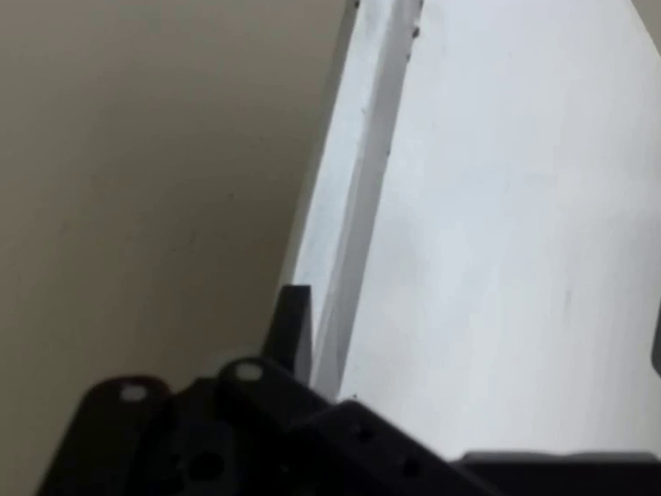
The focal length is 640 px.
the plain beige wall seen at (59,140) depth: 18 inches
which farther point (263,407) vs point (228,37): point (228,37)
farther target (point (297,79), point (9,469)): point (297,79)
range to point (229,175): 19 inches
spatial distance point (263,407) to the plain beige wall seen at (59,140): 16 inches
